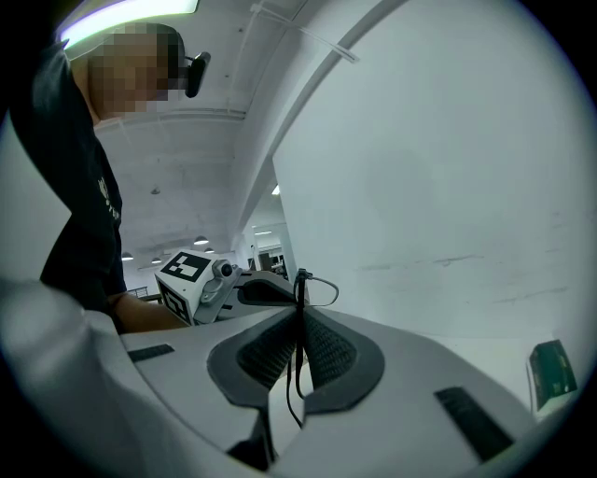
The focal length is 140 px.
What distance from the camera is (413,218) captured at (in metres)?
0.40

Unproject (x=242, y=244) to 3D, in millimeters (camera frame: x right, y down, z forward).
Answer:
(-2105, 261, 4848)

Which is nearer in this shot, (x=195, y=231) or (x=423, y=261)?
(x=423, y=261)

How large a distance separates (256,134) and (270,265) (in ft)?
6.02

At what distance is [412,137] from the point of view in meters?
0.34

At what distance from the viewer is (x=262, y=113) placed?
128.9 cm

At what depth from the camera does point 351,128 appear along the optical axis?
525 mm

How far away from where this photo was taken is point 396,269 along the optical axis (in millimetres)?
473

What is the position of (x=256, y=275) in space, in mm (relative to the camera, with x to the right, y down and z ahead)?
(-68, 59, 205)

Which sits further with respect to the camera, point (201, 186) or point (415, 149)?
point (201, 186)

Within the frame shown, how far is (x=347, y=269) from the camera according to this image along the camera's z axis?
27.14 inches

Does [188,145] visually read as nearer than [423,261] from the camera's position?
No

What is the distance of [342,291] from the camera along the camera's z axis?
2.420 ft

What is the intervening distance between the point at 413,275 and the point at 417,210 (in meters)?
0.23

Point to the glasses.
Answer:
[300, 298]

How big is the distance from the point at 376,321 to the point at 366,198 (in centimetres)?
56.9

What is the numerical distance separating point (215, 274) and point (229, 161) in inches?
136.45

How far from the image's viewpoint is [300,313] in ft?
0.34
